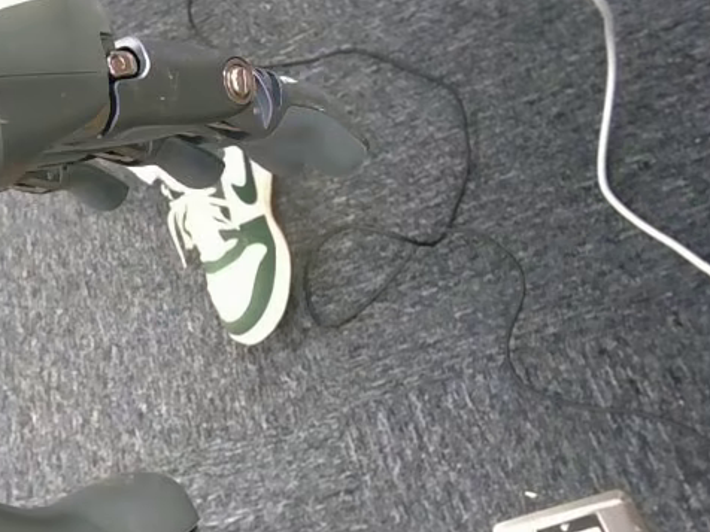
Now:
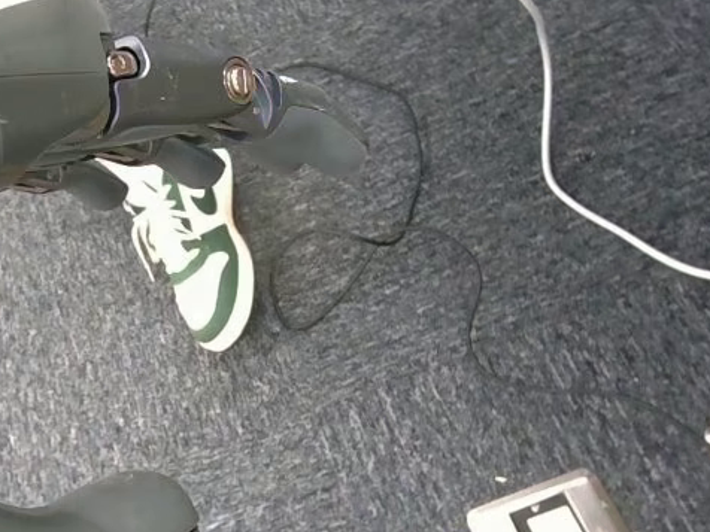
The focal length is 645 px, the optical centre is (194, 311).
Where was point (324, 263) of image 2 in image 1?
[361, 259]
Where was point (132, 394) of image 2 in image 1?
[156, 380]
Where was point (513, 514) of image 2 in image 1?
[541, 531]
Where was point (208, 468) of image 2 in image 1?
[229, 461]
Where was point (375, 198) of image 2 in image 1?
[417, 195]
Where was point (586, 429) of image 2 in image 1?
[625, 450]
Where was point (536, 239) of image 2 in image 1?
[584, 248]
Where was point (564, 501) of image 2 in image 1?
[595, 522]
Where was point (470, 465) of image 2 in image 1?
[500, 478]
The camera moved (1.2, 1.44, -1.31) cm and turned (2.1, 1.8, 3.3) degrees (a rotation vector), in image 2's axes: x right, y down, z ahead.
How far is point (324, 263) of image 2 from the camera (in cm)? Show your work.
Same point in image 1: (361, 259)
Lens distortion: small
Corrected for the turn = (361, 259) rotated by (-2.1, -1.8, -3.3) degrees = (337, 274)
Shift in x = 337 − 324 = 13 px
Pixels from centre = 337 − 194 = 143 px
Depth = (focal length × move right − pixels from centre × move ahead) / shift = (645 × 1.2 − 143 × (-1.31)) / 13 = (774 − (-187.33)) / 13 = 961.33 / 13 = 73.9 cm
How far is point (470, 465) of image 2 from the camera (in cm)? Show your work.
Same point in image 1: (500, 478)
Lens distortion: small
Corrected for the turn = (500, 478) rotated by (-2.1, -1.8, -3.3) degrees = (488, 484)
Shift in y = 484 − 465 = 19 px
Pixels from centre = 484 − 311 = 173 px
Depth = (focal length × move down − pixels from centre × move ahead) / shift = (645 × 1.44 − 173 × (-1.31)) / 19 = (928.8 − (-226.63)) / 19 = 1155.43 / 19 = 60.8 cm
